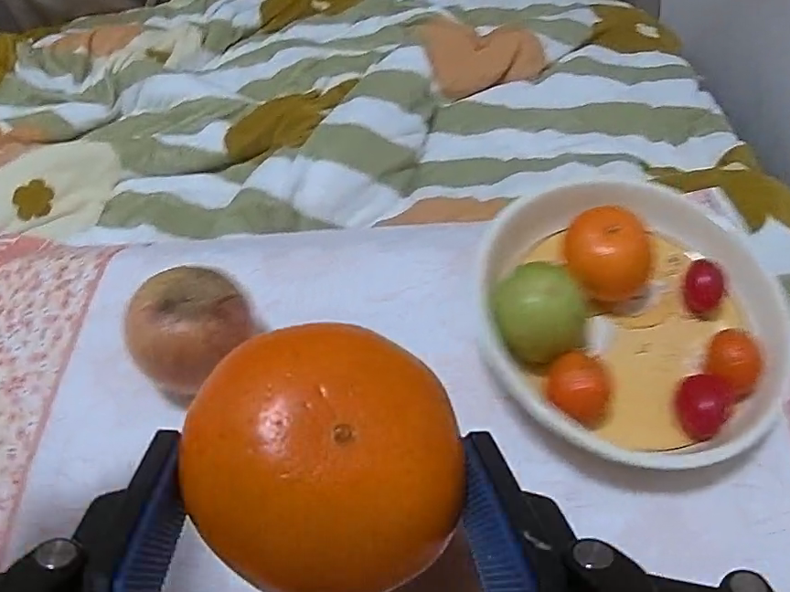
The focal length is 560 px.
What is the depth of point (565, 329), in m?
0.259
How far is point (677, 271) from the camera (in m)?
0.310
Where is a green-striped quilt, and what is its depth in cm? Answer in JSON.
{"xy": [249, 102], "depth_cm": 82.9}
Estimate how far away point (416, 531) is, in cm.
9.3
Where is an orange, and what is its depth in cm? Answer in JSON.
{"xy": [319, 440], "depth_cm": 9.5}
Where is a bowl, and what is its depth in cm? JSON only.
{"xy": [665, 210], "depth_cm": 32.0}
